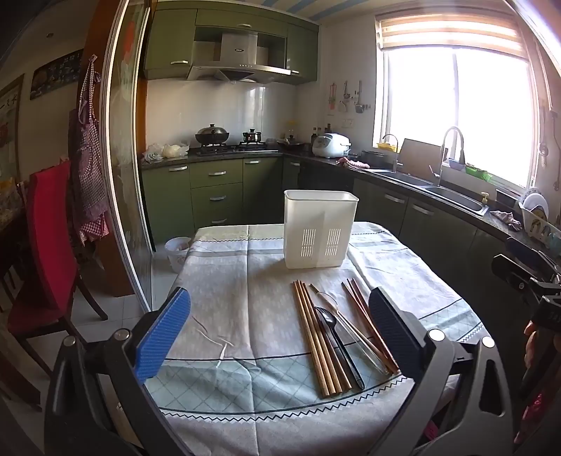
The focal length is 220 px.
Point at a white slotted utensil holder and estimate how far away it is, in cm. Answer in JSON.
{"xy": [320, 230], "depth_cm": 41.9}
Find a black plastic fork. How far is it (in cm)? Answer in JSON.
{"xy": [342, 349], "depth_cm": 27.0}
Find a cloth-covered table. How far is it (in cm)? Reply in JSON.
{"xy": [228, 280], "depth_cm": 41.1}
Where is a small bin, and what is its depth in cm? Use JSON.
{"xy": [176, 253], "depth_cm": 143.2}
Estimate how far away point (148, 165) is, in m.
1.40
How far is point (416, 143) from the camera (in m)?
1.28
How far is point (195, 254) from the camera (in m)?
0.48
